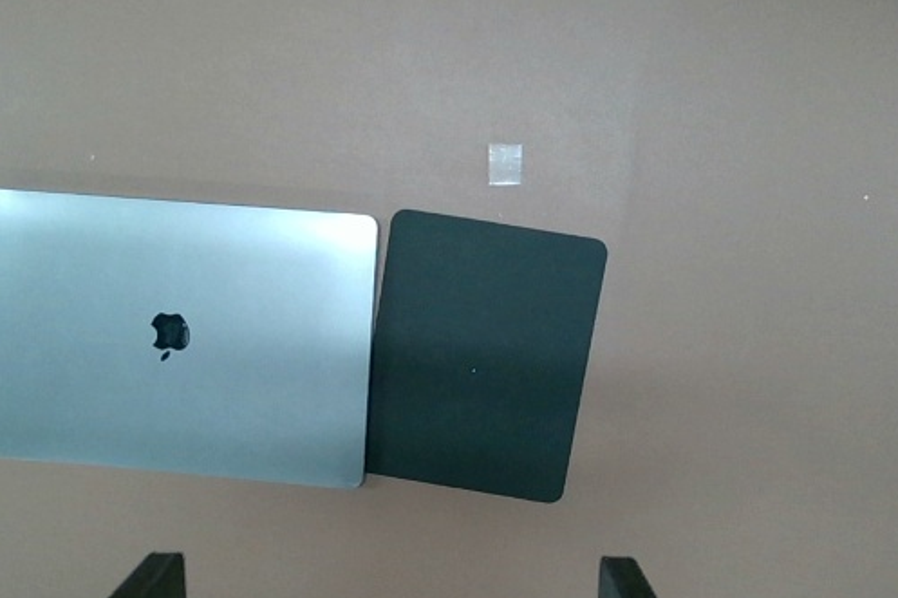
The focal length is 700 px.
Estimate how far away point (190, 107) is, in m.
0.525
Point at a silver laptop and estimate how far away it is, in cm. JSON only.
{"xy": [168, 335], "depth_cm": 53.5}
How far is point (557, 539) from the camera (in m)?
0.550
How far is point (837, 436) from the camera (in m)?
0.530
